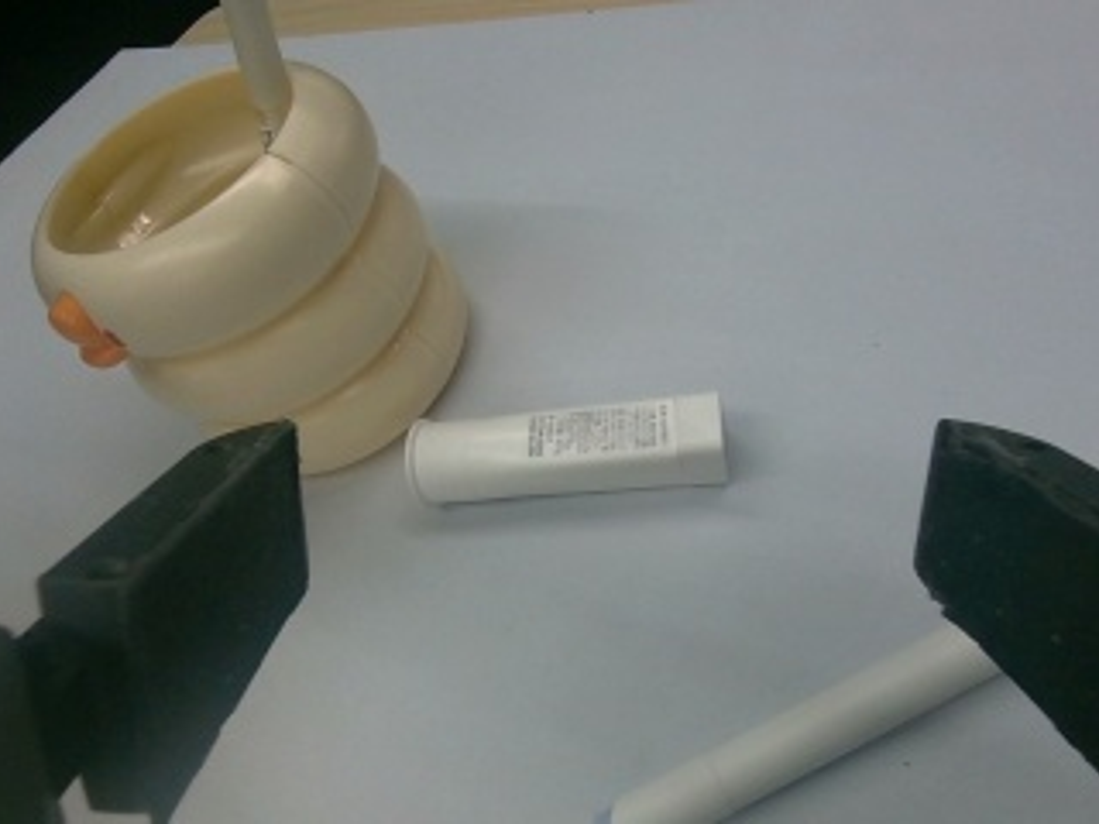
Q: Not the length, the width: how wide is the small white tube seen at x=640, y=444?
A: 23 millimeters
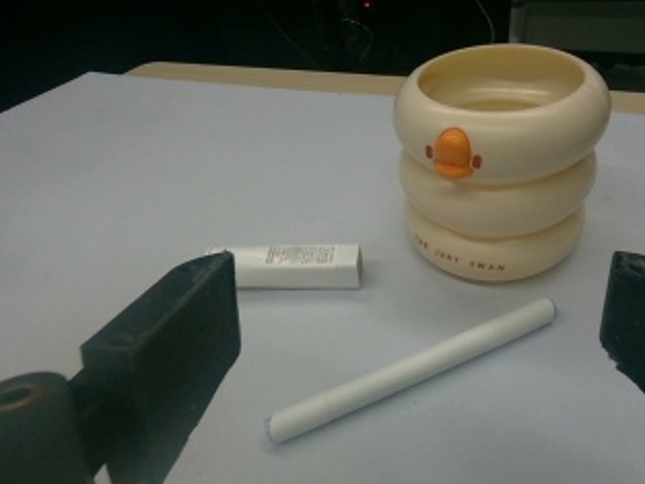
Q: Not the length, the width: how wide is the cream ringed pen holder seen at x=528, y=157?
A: 95 millimeters
